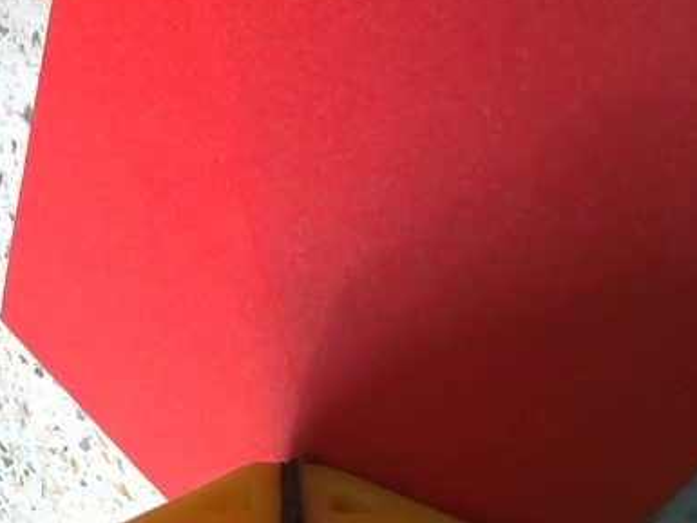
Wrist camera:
> How far does the camera sit from the paper at [429, 163]? No need to be exact.
Approximately 70 mm
> Guess how far point [66, 257] is from the lens. No need to be exact.
Approximately 111 mm
> Depth-wise, point [214, 69] or point [116, 408]: which comes first?
Point [214, 69]
> Which lies at the greater depth: point [160, 333] or point [536, 382]?
Point [160, 333]
> Camera distance of point [257, 125]? No need to be exact.
Approximately 81 mm
> What's the depth to point [189, 303]? No need to be exact.
Approximately 96 mm
